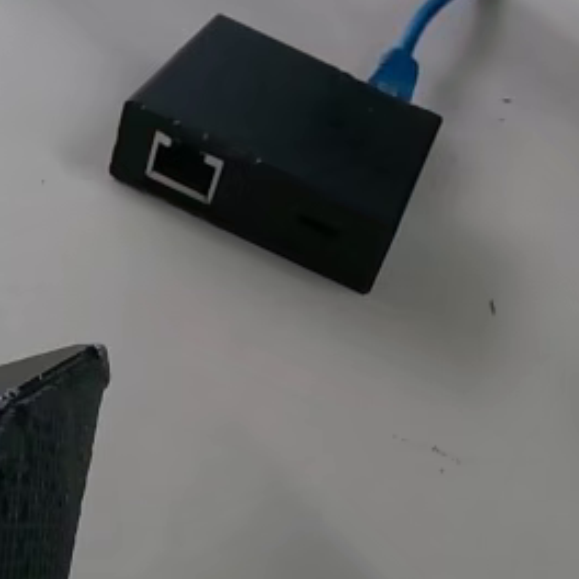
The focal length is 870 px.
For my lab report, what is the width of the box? 5.5 centimetres
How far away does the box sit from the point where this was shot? 16.5 centimetres
